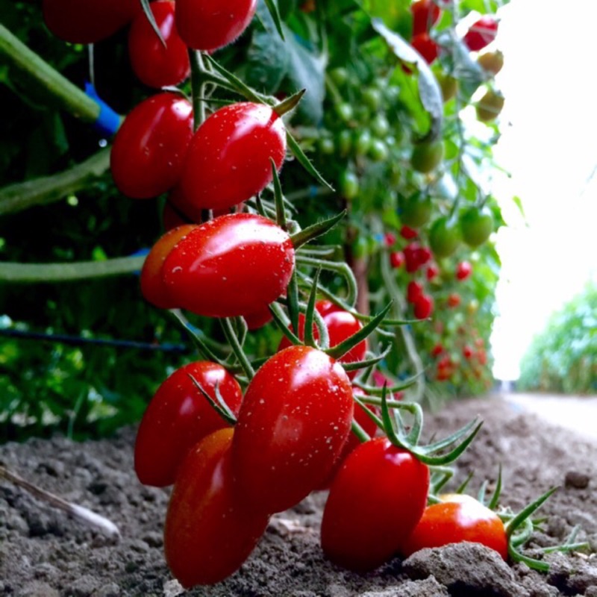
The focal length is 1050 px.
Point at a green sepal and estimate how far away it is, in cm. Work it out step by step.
Position in the image: (358, 335)
Edges: (331, 357), (391, 307)
Size in the image = √((391 - 331)² + (357 - 307)²) = 78 px
Actual size ≈ 2.2 cm
Distance = focal length × actual size / size in the image = 1050 × 2.2 / 78 = 29.6 cm
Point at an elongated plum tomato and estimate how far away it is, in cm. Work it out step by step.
Position in the image: (290, 427)
Edges: (260, 510), (319, 350)
Size in the image = √((319 - 260)² + (510 - 350)²) = 171 px
Actual size ≈ 4.8 cm
Distance = focal length × actual size / size in the image = 1050 × 4.8 / 171 = 29.5 cm
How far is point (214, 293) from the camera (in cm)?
29.9
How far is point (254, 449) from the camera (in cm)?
29.4
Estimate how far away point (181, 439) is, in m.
0.338
